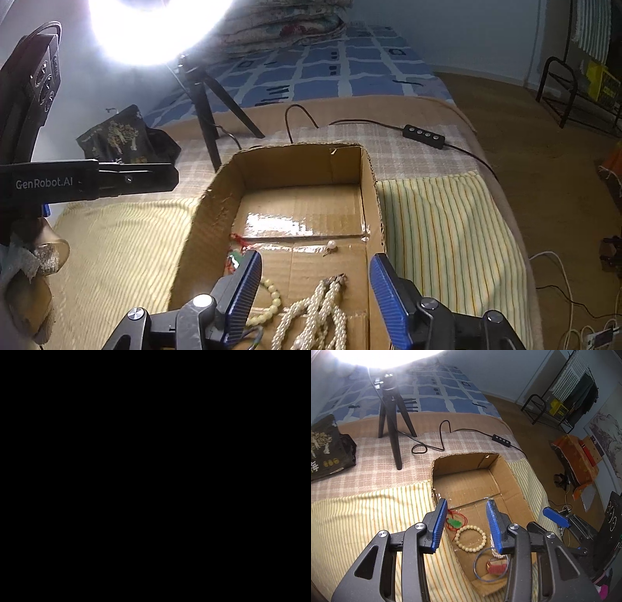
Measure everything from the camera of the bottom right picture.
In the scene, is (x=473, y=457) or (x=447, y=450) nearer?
(x=473, y=457)

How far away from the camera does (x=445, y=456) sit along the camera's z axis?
232 mm

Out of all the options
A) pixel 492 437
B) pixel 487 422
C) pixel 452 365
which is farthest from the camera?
pixel 452 365

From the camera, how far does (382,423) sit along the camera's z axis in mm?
236

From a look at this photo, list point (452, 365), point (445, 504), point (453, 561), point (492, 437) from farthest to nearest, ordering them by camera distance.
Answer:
1. point (452, 365)
2. point (492, 437)
3. point (453, 561)
4. point (445, 504)

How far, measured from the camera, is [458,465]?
27.3 centimetres

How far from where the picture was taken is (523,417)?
148.9cm

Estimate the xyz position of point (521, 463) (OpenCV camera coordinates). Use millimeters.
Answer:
(185, -41, 393)

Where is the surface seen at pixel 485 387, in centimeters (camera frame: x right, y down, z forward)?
(25.8, -118.5, 138.9)

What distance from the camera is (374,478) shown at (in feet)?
0.739

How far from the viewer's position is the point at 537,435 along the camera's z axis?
135.5 cm

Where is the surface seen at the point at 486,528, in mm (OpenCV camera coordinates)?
(42, 113, 251)

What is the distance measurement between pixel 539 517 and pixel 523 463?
185mm

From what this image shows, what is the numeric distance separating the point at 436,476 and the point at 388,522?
141mm

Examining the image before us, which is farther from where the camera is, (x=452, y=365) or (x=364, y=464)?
(x=452, y=365)

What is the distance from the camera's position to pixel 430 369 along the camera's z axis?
2.197 feet

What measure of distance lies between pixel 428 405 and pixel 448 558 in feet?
1.671

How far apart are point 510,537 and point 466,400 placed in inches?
24.78

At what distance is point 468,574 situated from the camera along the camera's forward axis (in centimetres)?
19.1

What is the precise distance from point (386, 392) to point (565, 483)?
1387 millimetres

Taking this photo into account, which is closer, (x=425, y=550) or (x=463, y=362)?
(x=425, y=550)

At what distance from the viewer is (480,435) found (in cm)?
40.0

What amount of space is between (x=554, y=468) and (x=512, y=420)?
726mm
